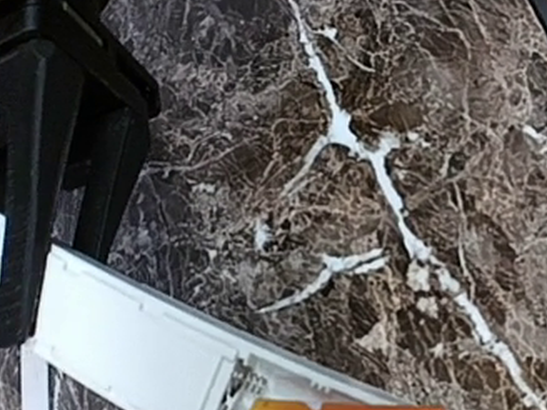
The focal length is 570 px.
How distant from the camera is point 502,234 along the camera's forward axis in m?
0.234

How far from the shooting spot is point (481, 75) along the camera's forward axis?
253mm

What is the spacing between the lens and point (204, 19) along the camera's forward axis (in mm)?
348

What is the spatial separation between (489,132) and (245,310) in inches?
5.83

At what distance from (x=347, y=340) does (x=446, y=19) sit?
16.5cm

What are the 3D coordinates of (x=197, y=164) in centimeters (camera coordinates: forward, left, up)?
(32.4, 4.3, 2.3)

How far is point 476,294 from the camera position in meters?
0.235

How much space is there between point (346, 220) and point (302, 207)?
0.081 ft

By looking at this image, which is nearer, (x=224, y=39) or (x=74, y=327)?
(x=74, y=327)

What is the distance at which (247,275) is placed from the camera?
292mm

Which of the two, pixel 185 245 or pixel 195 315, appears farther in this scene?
pixel 185 245

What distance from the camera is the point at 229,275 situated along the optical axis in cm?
29.7

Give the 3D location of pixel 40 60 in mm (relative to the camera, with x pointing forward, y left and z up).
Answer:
(140, 62, 37)

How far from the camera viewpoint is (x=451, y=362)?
0.234 m

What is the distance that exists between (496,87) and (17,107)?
0.204m

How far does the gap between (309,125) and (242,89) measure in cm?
5.1

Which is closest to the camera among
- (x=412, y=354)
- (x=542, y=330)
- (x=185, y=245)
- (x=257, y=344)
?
(x=257, y=344)

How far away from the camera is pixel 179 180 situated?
328mm

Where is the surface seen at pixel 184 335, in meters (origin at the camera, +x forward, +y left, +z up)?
(0.131, 0.021, -0.030)

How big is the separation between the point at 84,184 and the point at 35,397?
233 mm

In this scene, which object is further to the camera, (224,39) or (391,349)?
(224,39)

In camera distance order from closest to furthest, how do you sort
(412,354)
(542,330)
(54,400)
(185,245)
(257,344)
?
1. (257,344)
2. (542,330)
3. (412,354)
4. (185,245)
5. (54,400)

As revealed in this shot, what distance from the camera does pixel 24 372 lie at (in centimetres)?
36.0
